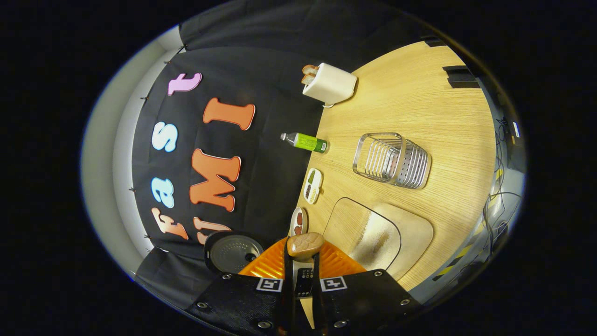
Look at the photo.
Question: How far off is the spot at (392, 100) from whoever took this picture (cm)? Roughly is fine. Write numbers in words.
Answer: Twenty-eight centimetres.

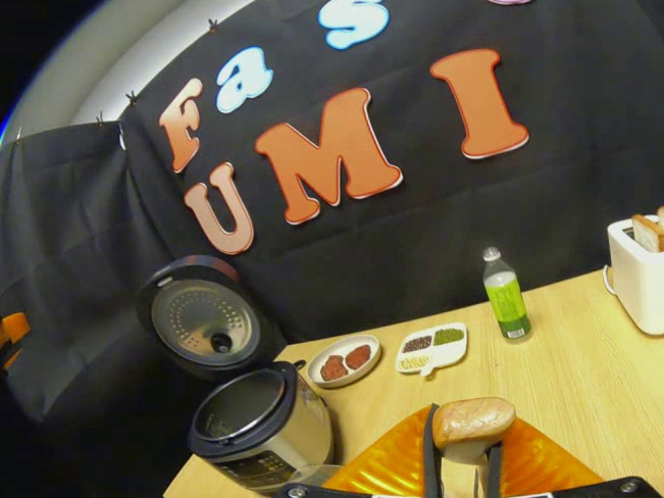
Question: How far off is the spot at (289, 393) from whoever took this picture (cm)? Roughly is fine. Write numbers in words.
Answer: Forty-four centimetres.

